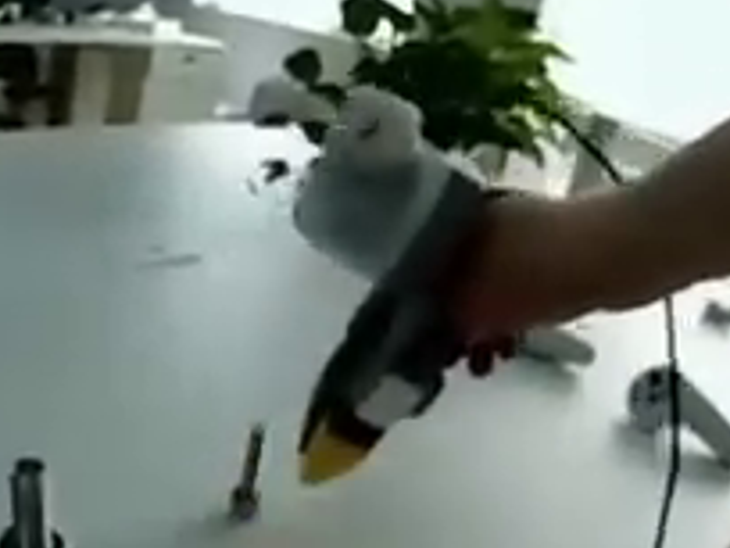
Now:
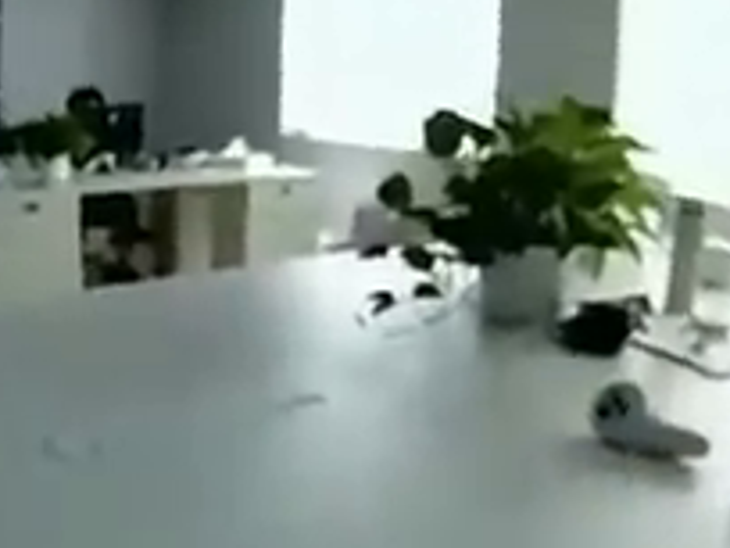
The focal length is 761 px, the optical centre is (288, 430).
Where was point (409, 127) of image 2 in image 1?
[326, 8]
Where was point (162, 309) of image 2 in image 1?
[49, 160]
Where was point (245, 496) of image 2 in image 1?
[118, 350]
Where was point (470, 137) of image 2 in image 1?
[388, 21]
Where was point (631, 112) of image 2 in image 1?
[555, 23]
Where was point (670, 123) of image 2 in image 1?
[593, 44]
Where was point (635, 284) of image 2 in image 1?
[534, 188]
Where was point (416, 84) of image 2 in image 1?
out of view
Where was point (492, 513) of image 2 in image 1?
hidden
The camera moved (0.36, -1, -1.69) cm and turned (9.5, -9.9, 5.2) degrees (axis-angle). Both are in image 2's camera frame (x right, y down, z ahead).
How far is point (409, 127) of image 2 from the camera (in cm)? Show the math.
Same point in image 1: (326, 8)
Lens distortion: too large to triangulate
Estimated depth ~ 371.9 cm
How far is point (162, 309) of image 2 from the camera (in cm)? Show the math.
Same point in image 1: (49, 160)
Lens distortion: too large to triangulate
Estimated depth ~ 114.0 cm
